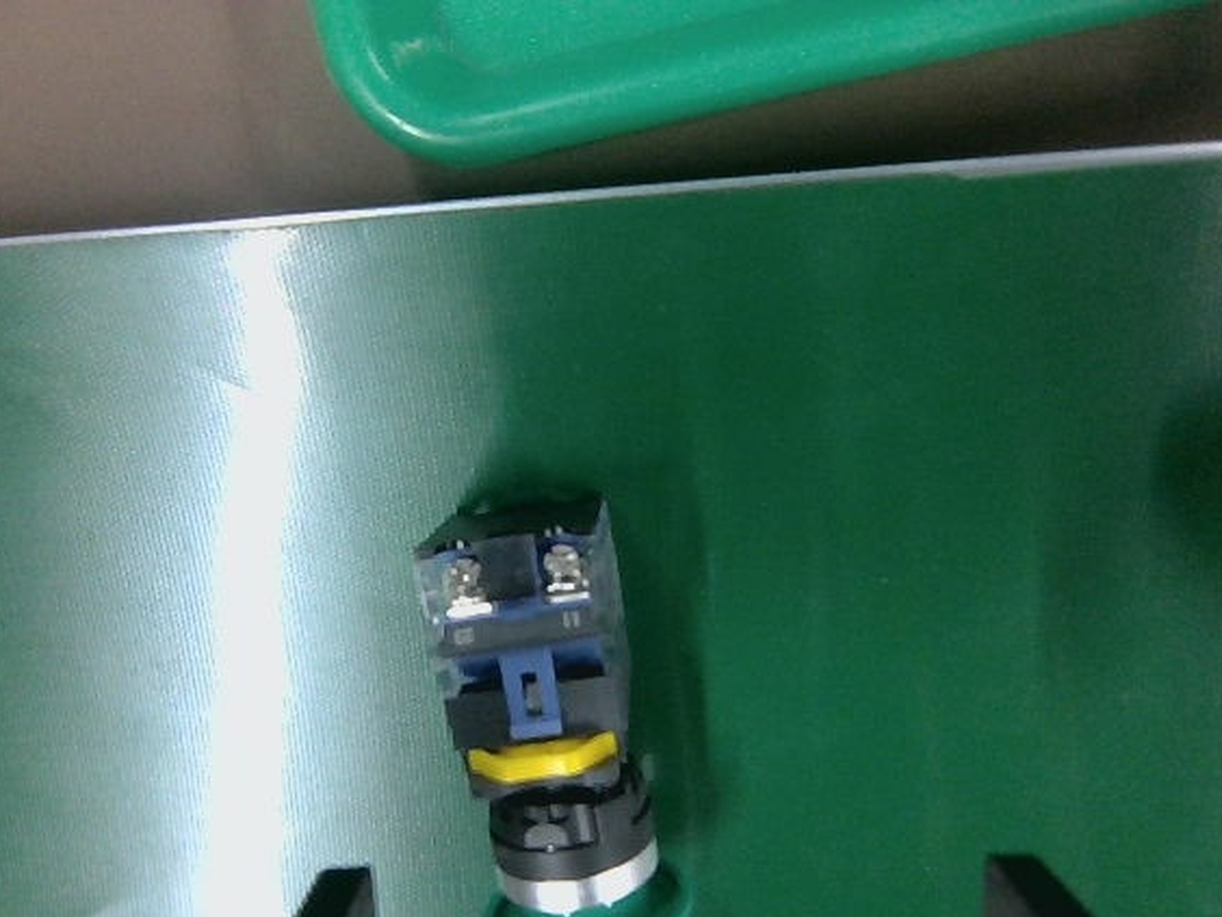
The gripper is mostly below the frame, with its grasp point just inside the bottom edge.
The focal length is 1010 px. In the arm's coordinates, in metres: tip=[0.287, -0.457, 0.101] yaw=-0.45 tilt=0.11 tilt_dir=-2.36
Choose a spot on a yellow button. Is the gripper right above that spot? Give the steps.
Yellow button: pixel (518, 764)
Where the gripper would land: (665, 777)
Error right in the picture ≈ -0.025 m
Error up in the picture ≈ 0.018 m
Picture right, in the arm's axes = (cos(yaw), sin(yaw)) = (cos(-0.45), sin(-0.45)) = (0.900, -0.435)
Picture up, in the arm's axes = (-sin(yaw), cos(yaw)) = (0.435, 0.900)
Move = error right × picture right + error up × picture up = -0.025 × (0.900, -0.435) + 0.018 × (0.435, 0.900) = (-0.015, 0.027) m
New position = tip + move = (0.287, -0.457) + (-0.015, 0.027) = (0.272, -0.430) m
Length of the move = √((-0.015)² + 0.027²) = 0.031 m
Lined up (within 0.02 m)? 0.031 ≥ 0.02, so no
